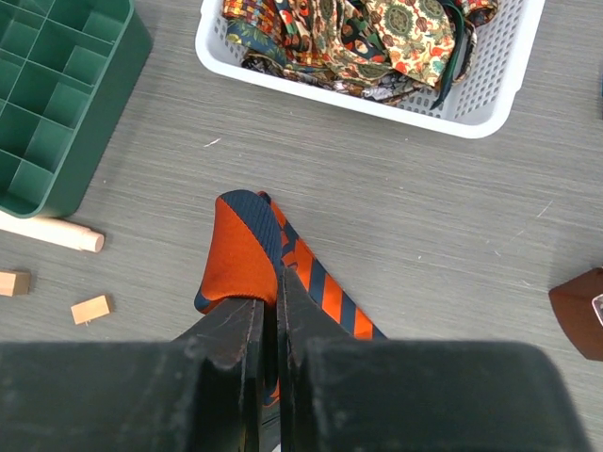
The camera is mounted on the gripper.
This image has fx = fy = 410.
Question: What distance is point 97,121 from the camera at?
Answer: 19.8in.

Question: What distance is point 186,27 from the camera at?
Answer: 22.2in.

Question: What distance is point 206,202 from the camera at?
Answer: 21.3in.

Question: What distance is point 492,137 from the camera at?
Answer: 21.0in.

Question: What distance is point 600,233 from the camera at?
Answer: 20.5in.

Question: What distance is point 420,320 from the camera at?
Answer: 20.4in.

